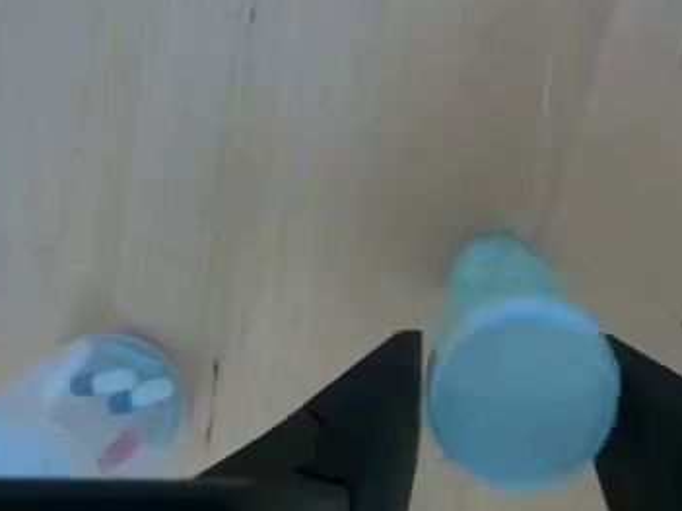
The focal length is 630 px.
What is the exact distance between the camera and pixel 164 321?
155 mm

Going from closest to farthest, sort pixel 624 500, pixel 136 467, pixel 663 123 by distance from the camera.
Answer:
1. pixel 624 500
2. pixel 663 123
3. pixel 136 467

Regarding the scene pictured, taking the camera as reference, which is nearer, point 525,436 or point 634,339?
point 525,436

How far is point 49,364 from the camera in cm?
14.8

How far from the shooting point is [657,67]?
0.123 meters

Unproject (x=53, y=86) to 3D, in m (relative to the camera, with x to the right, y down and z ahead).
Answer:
(-0.060, -0.036, 0.146)

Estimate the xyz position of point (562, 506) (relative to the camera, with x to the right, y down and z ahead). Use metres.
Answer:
(0.056, 0.063, 0.151)

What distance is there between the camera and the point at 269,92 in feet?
0.453

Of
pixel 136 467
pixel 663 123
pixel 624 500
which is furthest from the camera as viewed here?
pixel 136 467

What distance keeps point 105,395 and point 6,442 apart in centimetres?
3.1

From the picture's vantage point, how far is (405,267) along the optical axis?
0.143m

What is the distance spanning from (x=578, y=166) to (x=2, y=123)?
0.125 meters

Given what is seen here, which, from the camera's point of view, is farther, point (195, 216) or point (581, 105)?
point (195, 216)

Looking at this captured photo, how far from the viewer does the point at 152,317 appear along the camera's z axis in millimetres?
156

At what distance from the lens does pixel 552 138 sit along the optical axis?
0.130 metres

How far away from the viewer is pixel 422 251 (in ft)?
0.463

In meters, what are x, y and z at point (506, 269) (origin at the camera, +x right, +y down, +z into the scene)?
(0.030, 0.002, 0.110)

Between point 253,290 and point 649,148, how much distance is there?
9.4 cm

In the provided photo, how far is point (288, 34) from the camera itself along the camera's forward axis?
13.5cm

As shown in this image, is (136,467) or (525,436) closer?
(525,436)

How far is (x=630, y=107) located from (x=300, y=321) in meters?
0.088

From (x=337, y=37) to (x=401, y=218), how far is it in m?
0.040
